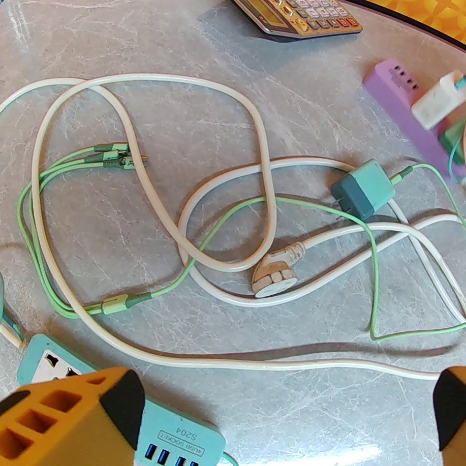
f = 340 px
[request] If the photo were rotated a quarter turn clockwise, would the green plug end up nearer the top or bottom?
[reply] Bottom
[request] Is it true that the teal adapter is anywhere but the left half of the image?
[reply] Yes
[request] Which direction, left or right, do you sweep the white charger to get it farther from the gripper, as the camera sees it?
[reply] Right
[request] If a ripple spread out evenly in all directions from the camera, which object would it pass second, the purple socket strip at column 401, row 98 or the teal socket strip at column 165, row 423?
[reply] The purple socket strip
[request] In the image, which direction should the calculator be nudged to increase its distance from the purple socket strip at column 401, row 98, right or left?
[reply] Left
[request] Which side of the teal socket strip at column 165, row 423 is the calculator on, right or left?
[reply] Right
